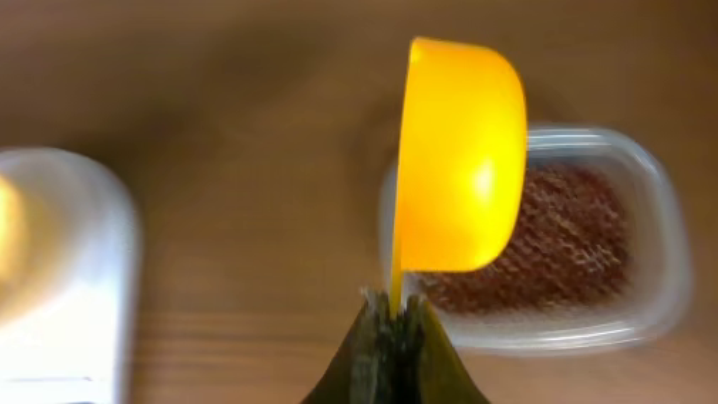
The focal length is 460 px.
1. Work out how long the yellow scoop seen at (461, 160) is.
2.2 in, roughly.
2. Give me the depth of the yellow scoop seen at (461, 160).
4.0 in, roughly.
